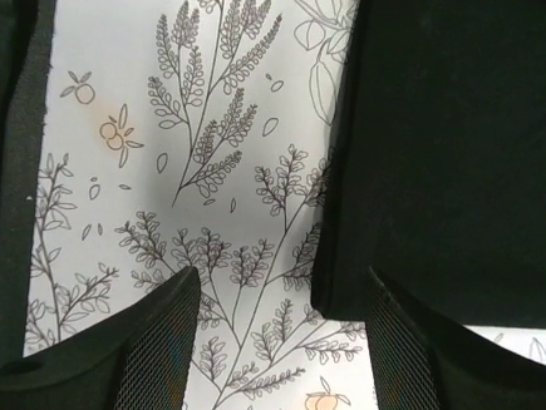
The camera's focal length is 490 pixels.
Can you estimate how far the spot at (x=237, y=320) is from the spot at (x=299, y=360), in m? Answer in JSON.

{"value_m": 0.031}

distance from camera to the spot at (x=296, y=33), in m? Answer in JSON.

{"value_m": 0.156}

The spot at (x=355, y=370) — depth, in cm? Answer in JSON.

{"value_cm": 19.5}

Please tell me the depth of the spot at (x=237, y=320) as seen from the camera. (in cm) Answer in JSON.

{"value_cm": 18.1}

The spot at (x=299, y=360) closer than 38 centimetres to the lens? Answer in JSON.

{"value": true}

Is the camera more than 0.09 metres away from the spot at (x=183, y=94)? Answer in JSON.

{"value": true}

